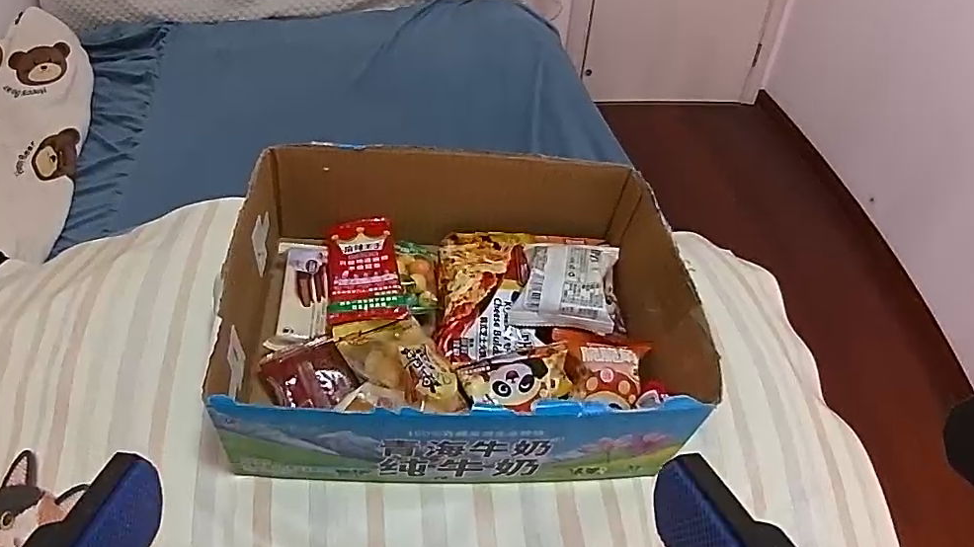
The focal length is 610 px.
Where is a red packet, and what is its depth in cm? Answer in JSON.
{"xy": [365, 270], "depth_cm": 49.2}
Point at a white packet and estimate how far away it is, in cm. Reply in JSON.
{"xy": [567, 284], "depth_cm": 47.3}
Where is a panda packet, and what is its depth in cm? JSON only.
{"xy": [518, 378], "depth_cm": 43.3}
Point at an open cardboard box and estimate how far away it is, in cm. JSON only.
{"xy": [669, 282], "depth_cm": 45.8}
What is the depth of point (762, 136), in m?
2.06
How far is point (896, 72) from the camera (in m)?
1.40
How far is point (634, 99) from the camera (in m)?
2.17
